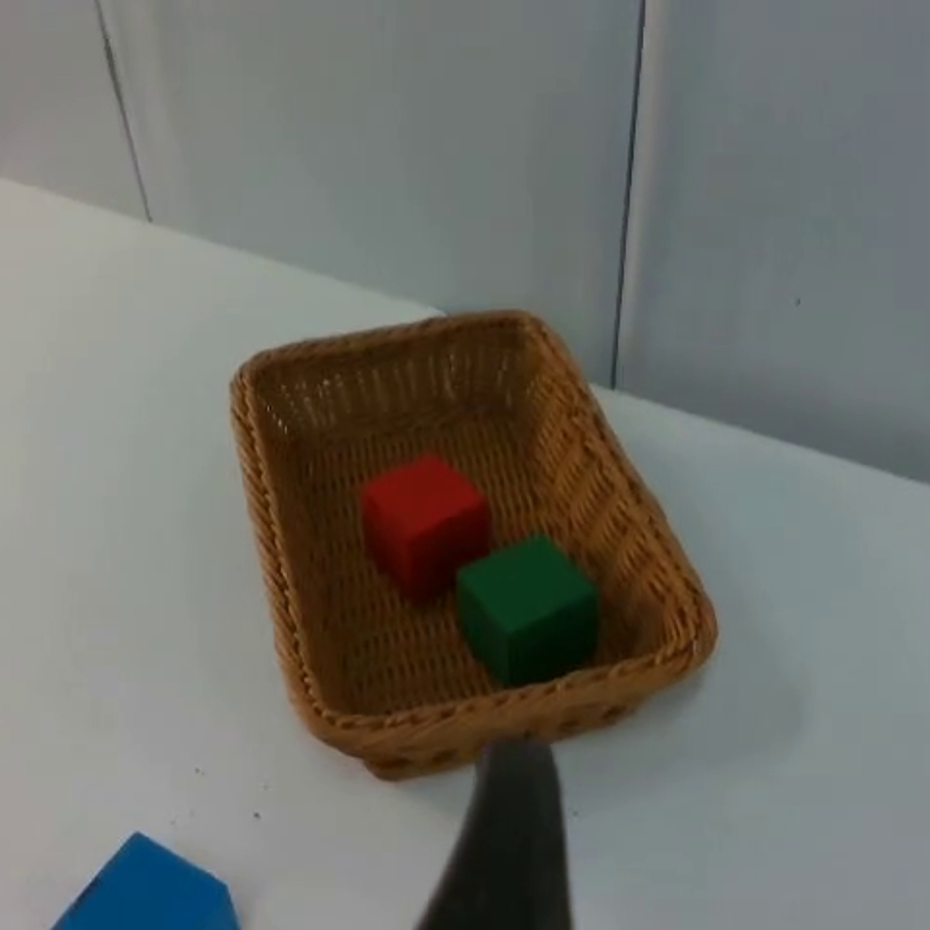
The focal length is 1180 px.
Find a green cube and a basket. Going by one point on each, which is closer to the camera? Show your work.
Green cube: at (529, 609), depth: about 54.0 cm
Basket: at (481, 388), depth: about 72.1 cm
Depths: 54.0 < 72.1
Closer to the camera: green cube
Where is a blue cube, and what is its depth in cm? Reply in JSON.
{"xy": [146, 890], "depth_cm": 46.6}
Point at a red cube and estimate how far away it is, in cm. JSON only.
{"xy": [425, 514], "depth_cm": 59.0}
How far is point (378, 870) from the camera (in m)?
0.520
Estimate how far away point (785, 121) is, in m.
0.617
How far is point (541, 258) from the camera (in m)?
0.754
